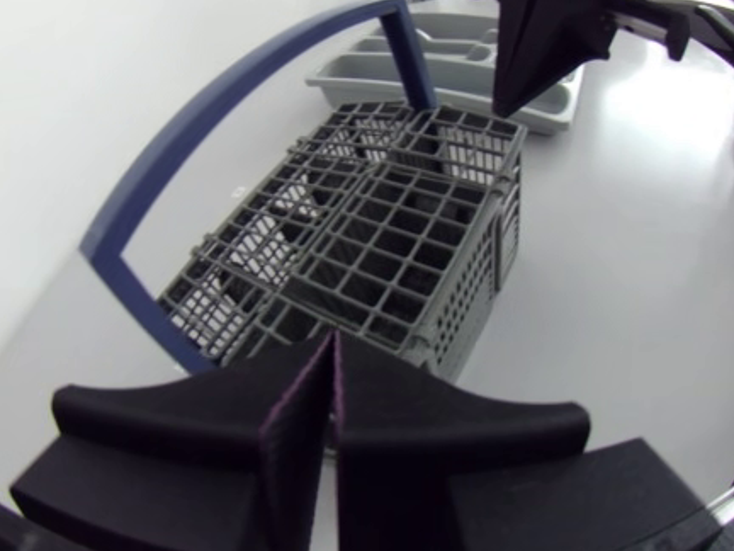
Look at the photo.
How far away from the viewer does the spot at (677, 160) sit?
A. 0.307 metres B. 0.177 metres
A.

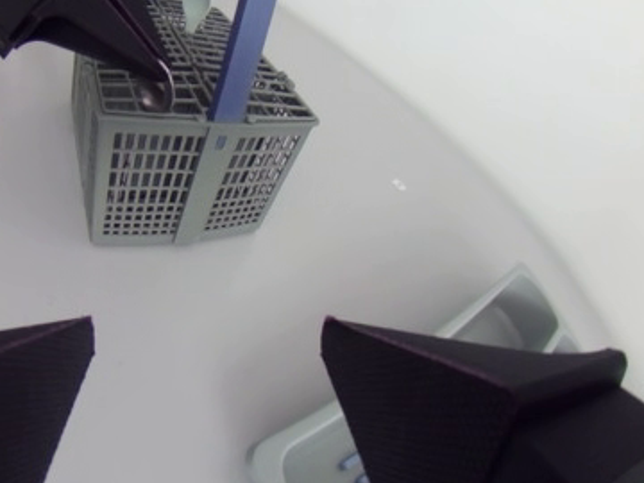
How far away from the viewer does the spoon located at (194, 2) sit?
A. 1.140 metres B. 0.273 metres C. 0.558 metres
B.

